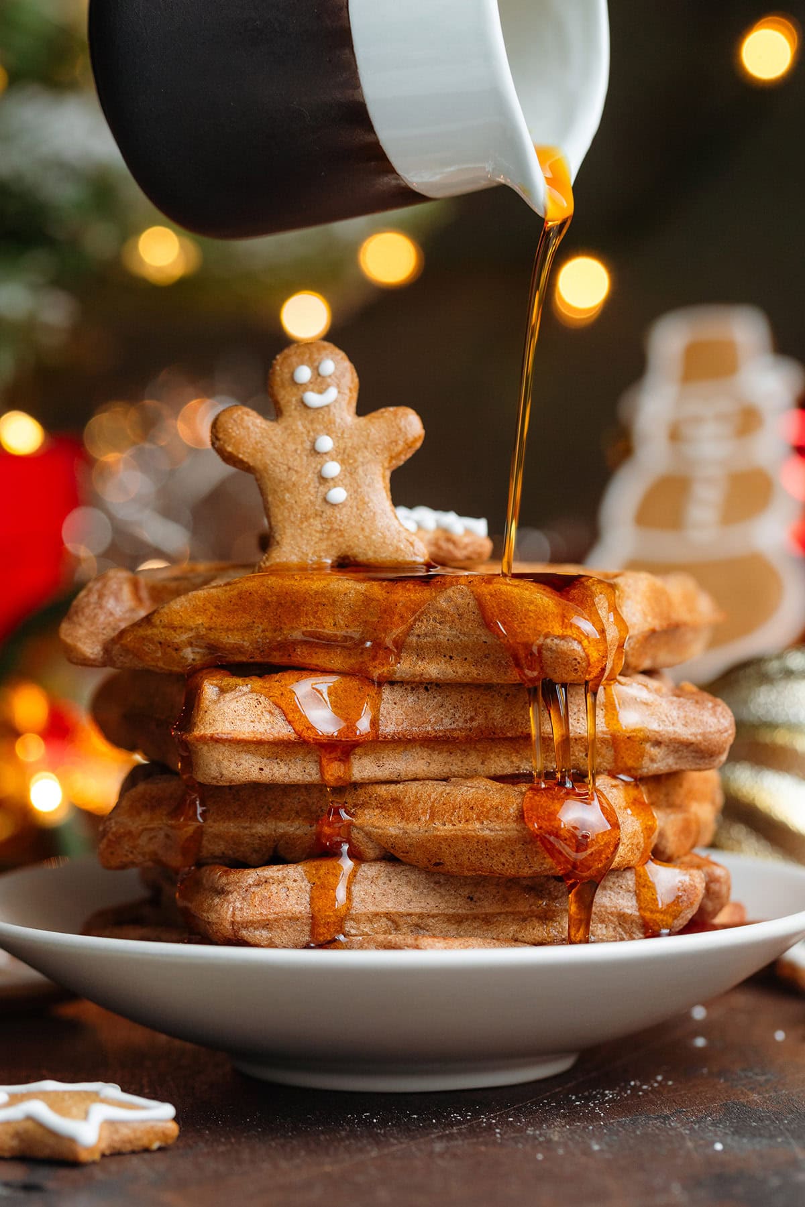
[request] In this picture, how far from the camera is the point at (512, 871), in cm?
[reply] Around 35 cm.
[request] Between the point at (522, 33) and the gingerbread man cookie seen at (323, 464), what's the distance, in cm?
[reply] Best guess: 10 cm.
[request] Estimate how far from the lens the gingerbread man cookie seen at (323, 464) is. (Unit: cm)
[reply] 39 cm.
[request] How far off is the waffle seen at (384, 622) from whoever took this picture, in cm?
[reply] It's about 35 cm away.
[request] the depth at the point at (522, 33), in cm?
[reply] Somewhere near 41 cm.
[request] I want to know how far the point at (535, 758) is from the camera. (Unit: cm)
[reply] Depth: 35 cm.
[request] How far into the scene is the point at (382, 919), counting from the camera, in cm?
[reply] Looks like 35 cm.
